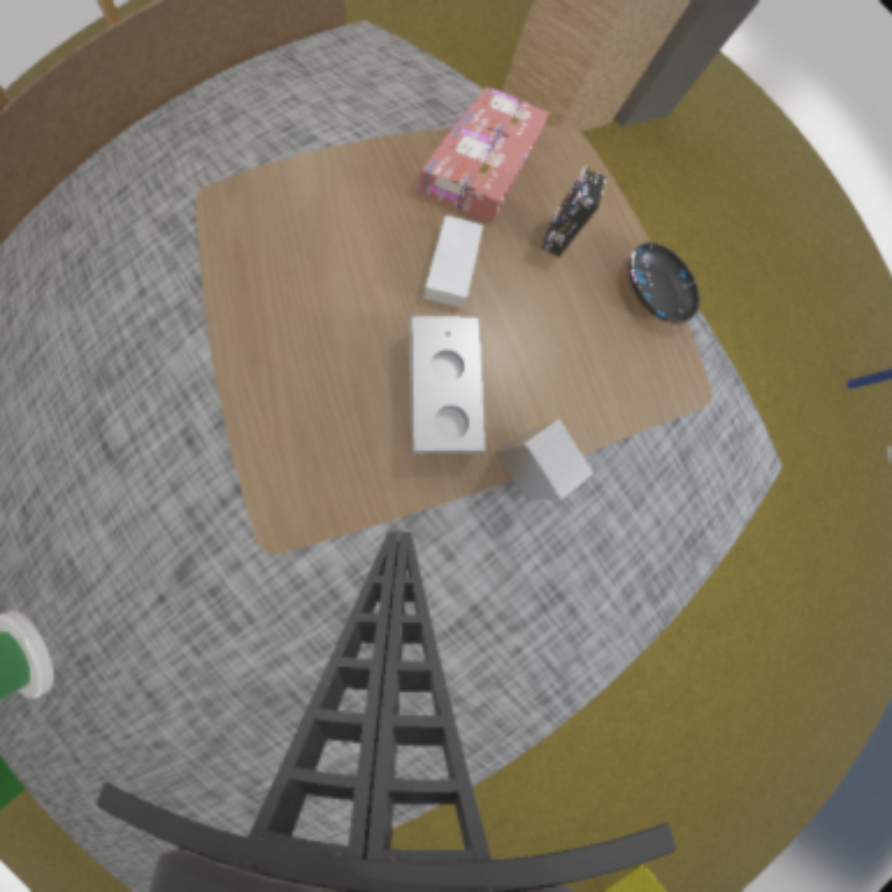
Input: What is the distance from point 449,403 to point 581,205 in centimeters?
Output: Around 17 cm.
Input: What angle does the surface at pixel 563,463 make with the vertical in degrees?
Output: Around 90°.
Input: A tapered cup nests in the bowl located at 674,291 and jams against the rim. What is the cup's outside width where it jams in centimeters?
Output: Around 8 cm.
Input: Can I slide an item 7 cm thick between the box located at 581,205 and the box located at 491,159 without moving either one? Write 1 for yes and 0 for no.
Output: 0
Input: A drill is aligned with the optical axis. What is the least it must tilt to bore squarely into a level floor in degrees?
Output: Around 10°.
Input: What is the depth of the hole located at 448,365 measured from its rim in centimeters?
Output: Around 1 cm.
